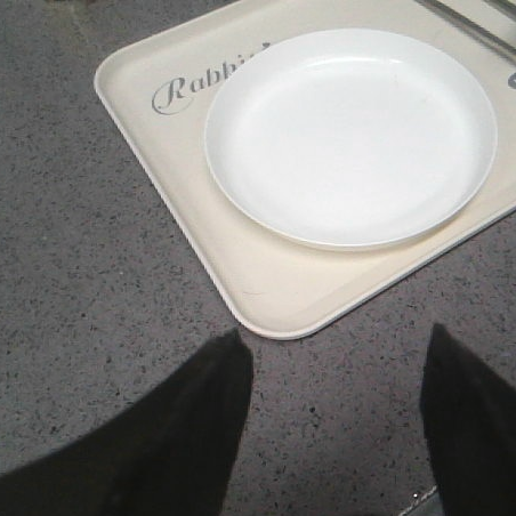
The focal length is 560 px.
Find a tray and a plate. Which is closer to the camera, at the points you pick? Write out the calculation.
Tray: pixel (284, 288), depth: about 31.4 cm
Plate: pixel (351, 137), depth: about 36.9 cm
Comparison: 31.4 < 36.9
Answer: tray
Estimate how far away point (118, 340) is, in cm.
30.1
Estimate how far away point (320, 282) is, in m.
0.315
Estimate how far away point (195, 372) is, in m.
0.100
